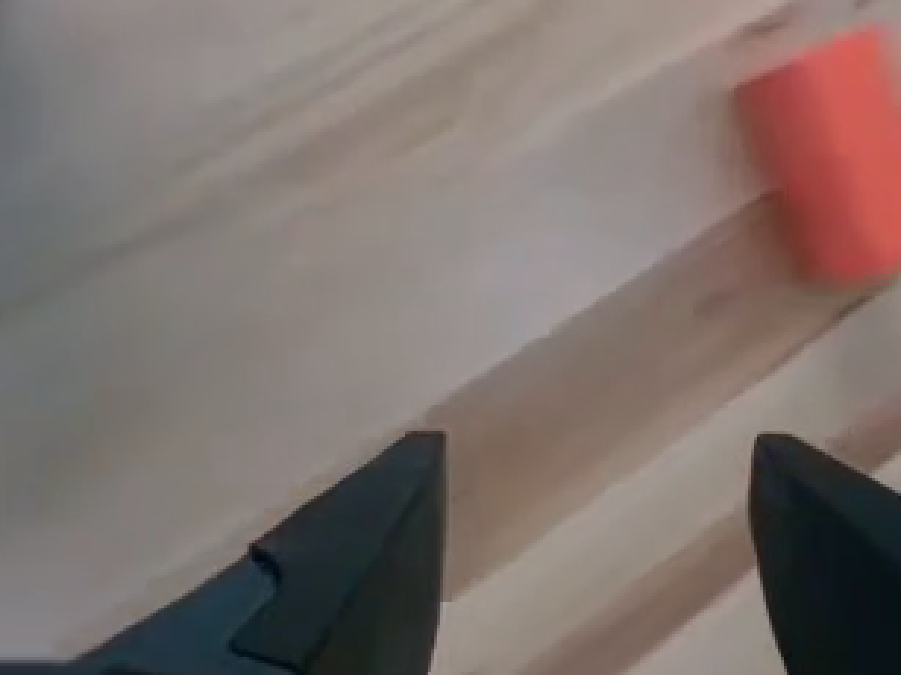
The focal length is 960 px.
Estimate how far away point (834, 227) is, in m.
0.256
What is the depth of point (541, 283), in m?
0.247
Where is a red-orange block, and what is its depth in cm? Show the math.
Location: (832, 115)
Edges: (804, 52), (896, 271)
Size in the image = √((896 − 804)² + (271 − 52)²) = 238 px
Physical size ≈ 6.2 cm
Distance from the camera = focal length × physical size / size in the image = 960 × 6.2 / 238 = 25.0 cm
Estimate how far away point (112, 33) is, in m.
0.214
